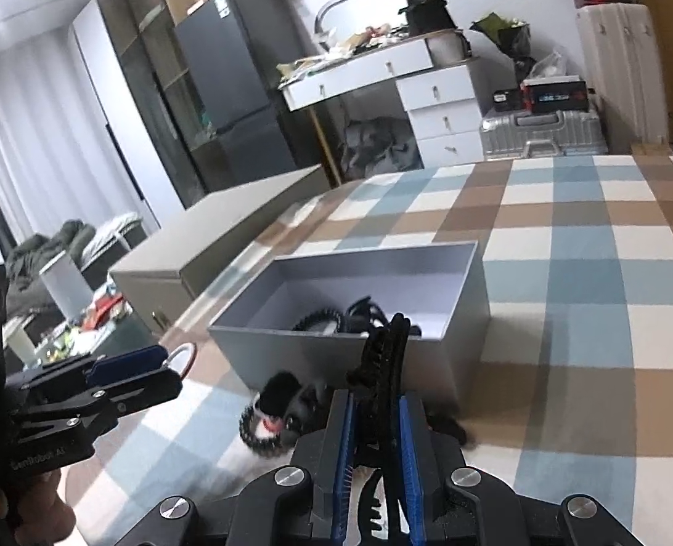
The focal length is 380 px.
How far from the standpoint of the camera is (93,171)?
2.798m

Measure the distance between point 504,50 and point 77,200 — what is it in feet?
10.811

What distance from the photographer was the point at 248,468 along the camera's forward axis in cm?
22.4

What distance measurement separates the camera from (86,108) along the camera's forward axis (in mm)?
2604

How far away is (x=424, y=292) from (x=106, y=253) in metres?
1.713

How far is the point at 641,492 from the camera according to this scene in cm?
11.2

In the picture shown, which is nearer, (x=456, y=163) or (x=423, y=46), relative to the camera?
(x=423, y=46)

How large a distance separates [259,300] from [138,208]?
3.343 meters

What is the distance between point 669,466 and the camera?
0.113m

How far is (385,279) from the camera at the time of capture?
294 millimetres

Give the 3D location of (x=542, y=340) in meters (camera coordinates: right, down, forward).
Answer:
(0.137, 0.044, 0.225)

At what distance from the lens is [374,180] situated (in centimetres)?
66.8

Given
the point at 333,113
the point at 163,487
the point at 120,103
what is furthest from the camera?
the point at 120,103

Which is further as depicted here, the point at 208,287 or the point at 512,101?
the point at 512,101

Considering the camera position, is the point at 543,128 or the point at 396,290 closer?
the point at 396,290

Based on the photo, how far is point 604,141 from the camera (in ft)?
3.597

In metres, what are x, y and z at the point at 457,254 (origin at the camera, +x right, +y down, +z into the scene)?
(0.082, -0.013, 0.250)

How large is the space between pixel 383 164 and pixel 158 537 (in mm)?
2059

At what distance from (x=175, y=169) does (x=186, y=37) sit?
1.105 meters

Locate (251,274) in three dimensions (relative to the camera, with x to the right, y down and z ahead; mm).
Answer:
(-115, 2, 508)

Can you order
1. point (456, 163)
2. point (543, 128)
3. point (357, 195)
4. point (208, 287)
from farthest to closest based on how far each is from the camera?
point (456, 163)
point (543, 128)
point (357, 195)
point (208, 287)

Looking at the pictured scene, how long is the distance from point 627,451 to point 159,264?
2.095 feet

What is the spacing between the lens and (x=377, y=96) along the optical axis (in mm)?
2094
